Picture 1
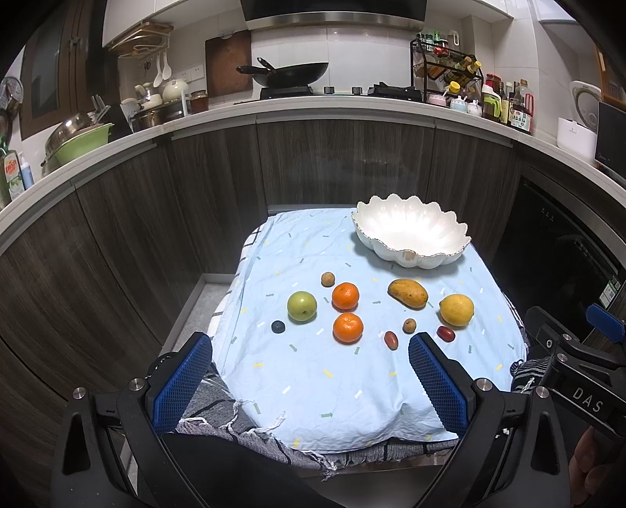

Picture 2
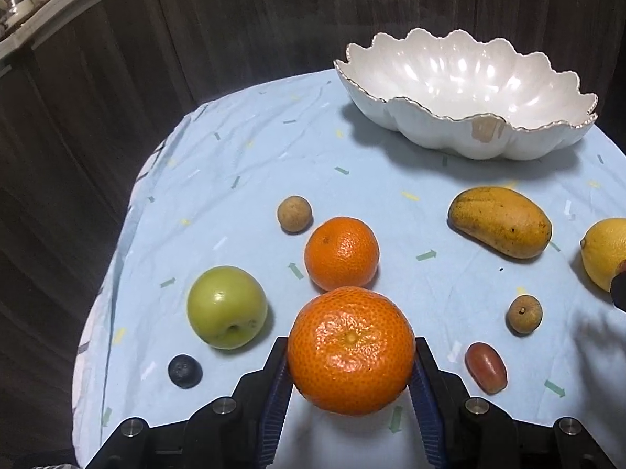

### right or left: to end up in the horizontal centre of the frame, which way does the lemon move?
left

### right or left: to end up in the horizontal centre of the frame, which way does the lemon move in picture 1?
left

